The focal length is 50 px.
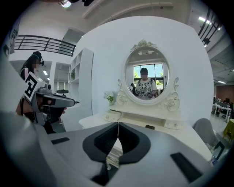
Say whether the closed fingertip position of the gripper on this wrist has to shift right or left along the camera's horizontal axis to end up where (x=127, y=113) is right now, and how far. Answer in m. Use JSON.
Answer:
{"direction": "right", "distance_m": 0.115}

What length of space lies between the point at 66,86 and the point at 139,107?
7.565 ft

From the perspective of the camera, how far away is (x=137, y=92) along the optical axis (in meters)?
0.571

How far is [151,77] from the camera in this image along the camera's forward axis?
49.1cm

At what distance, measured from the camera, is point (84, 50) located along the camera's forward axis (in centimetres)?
83.1

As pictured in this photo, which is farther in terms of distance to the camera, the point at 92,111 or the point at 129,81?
the point at 92,111

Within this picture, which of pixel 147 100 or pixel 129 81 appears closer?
pixel 147 100

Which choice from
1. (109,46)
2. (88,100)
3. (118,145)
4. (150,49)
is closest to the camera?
(118,145)

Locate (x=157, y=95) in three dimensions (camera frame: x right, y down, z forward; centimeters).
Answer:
(38.3, 1.2, 46.6)

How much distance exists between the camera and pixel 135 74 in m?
0.570

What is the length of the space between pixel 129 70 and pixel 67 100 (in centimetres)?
62.5

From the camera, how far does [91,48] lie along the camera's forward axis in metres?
1.053

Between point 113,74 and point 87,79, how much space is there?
0.581 meters

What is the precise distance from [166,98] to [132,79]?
388mm

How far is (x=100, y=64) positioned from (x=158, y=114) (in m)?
1.069

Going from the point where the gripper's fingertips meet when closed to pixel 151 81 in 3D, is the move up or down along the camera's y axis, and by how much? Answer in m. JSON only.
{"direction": "up", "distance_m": 0.187}

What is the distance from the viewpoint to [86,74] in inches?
37.34

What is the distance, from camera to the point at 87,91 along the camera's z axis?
39.67 inches

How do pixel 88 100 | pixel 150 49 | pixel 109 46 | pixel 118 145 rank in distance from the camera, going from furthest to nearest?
pixel 88 100
pixel 109 46
pixel 150 49
pixel 118 145

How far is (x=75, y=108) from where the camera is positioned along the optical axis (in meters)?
0.814

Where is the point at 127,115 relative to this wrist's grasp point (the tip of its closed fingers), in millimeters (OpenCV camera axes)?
(112, 171, 467)

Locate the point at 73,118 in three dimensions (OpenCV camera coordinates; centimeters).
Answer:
(-76.6, 41.0, 76.9)

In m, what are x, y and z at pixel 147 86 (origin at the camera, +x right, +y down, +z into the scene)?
(0.305, -0.084, 0.515)

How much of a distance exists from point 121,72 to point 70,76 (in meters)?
1.433

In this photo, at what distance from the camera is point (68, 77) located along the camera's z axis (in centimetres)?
130.2

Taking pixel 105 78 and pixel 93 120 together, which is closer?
pixel 93 120

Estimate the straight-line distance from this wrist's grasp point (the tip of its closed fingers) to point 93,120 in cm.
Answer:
45.2
